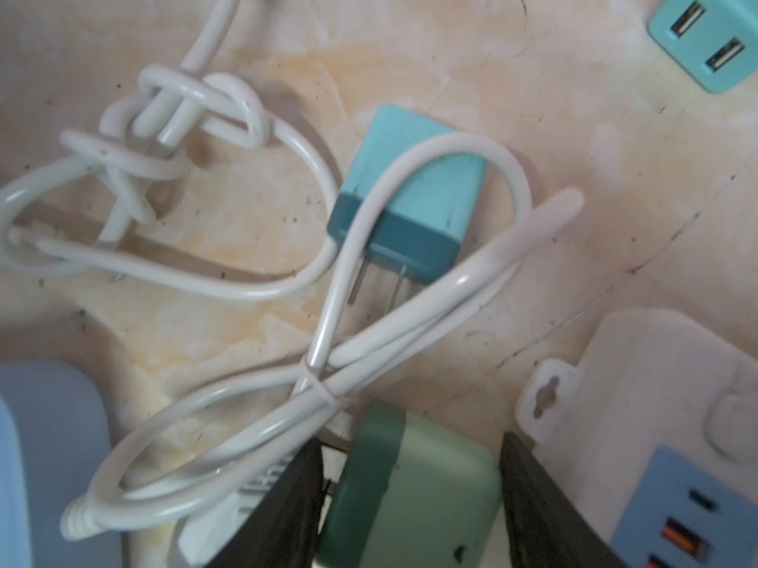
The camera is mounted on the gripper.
Prompt: Swinging the camera to the left, is the white power strip @ (660,385) lost from view later or earlier than the middle of the current shot?
Response: Earlier

Prompt: To push the white power strip @ (660,385) off the nearer of the photo's left and right edges, which side of it do I poke, left or right?
Response: Left

Prompt: Does moving the teal plug @ (723,38) to the image centre require increasing its x-coordinate?
Response: No

Prompt: If a marble started at the teal plug @ (723,38) and rolled straight toward the right edge of the photo, would it cross the photo's centre line?
Response: No

